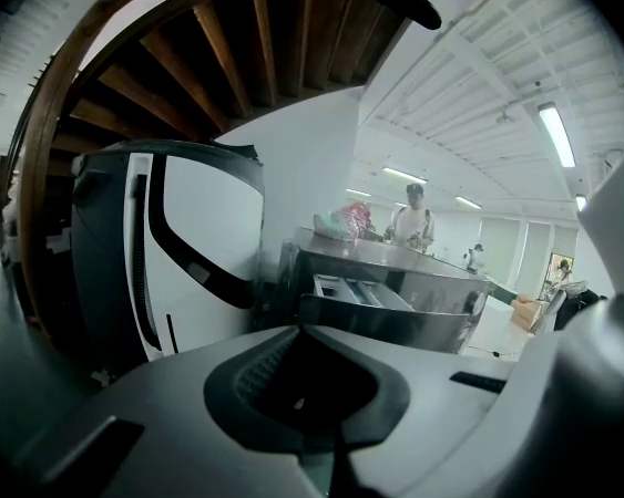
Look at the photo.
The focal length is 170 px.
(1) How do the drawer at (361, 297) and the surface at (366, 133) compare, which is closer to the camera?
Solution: I'd say the drawer at (361, 297).
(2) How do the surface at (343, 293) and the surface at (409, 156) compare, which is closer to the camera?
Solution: I'd say the surface at (343, 293).
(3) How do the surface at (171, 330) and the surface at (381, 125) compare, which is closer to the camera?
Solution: I'd say the surface at (171, 330).
